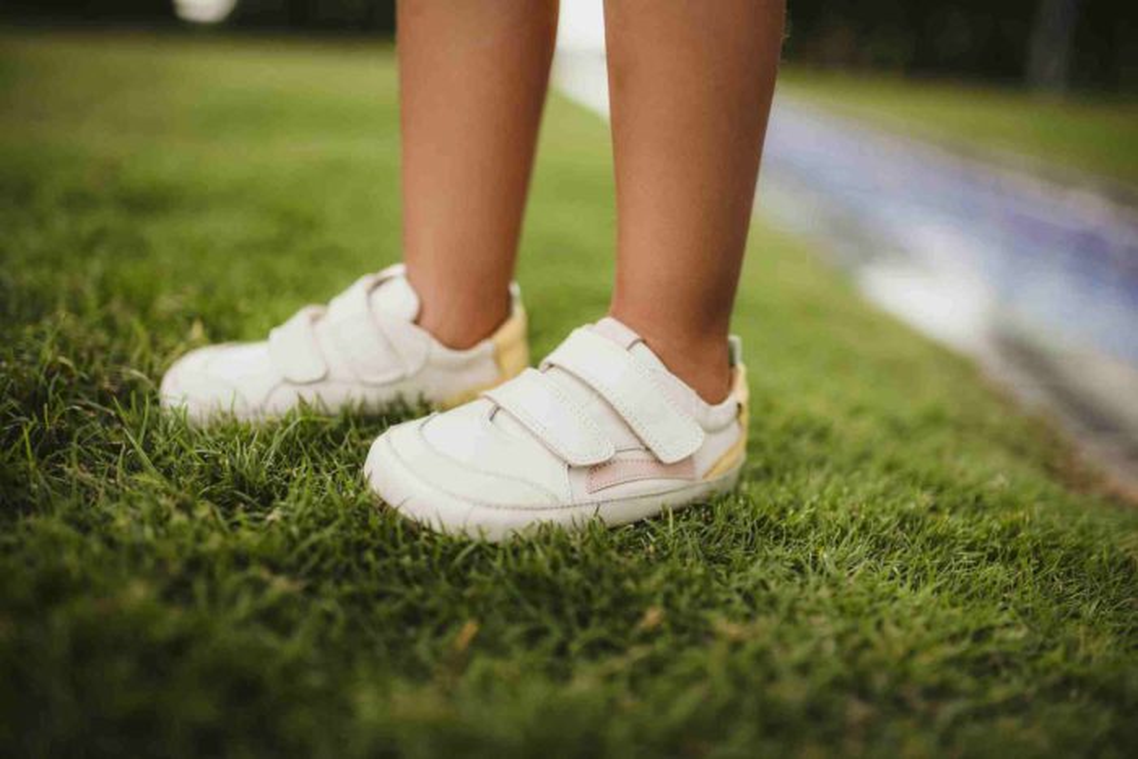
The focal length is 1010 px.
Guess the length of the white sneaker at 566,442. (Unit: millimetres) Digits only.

172

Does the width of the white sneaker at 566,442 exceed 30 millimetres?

Yes.

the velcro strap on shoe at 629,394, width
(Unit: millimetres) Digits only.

25

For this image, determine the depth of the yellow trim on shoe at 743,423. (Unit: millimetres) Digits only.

513

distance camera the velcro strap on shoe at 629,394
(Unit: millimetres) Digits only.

456

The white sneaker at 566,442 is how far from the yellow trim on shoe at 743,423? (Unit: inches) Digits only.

4.4

